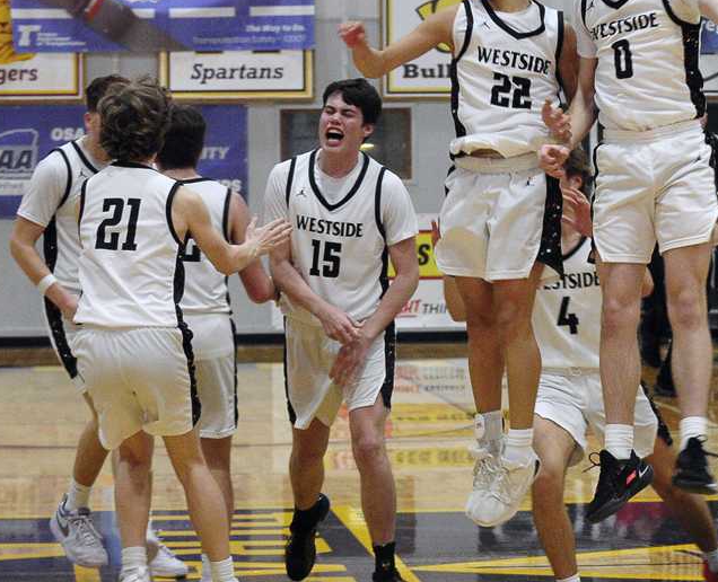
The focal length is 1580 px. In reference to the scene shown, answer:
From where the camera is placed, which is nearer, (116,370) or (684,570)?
(116,370)

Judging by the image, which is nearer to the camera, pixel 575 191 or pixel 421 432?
pixel 575 191

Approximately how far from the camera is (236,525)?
8.18m

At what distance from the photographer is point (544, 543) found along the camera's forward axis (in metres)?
6.13

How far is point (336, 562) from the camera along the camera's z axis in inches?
292

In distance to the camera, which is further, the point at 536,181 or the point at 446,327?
the point at 446,327

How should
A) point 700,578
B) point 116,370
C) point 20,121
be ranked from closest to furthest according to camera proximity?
point 116,370 → point 700,578 → point 20,121

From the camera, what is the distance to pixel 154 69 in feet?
54.2

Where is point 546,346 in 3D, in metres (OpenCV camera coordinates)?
(0.78, 0.23, 6.54)

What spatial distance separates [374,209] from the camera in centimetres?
673

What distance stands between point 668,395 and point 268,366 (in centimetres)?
433

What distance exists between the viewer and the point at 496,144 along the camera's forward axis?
6242 mm

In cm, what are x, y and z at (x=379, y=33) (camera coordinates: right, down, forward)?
(22, -274, 1665)

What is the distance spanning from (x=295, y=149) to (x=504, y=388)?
14.0 ft

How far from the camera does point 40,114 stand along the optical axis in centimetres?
1665

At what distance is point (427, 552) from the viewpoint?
7519 millimetres

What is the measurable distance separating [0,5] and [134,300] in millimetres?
11275

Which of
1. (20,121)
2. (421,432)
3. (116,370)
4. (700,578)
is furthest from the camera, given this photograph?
(20,121)

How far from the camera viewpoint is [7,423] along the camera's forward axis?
465 inches

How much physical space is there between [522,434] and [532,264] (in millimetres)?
679

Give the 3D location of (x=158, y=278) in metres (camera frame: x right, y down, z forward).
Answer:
(-0.74, -0.05, 5.90)

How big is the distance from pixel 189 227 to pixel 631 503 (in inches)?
149

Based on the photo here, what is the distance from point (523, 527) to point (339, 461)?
2134mm
